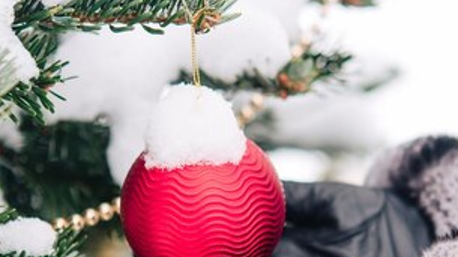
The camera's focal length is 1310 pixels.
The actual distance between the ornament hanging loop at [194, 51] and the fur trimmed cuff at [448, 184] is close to 236 mm.
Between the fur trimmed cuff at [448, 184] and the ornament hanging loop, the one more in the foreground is the ornament hanging loop.
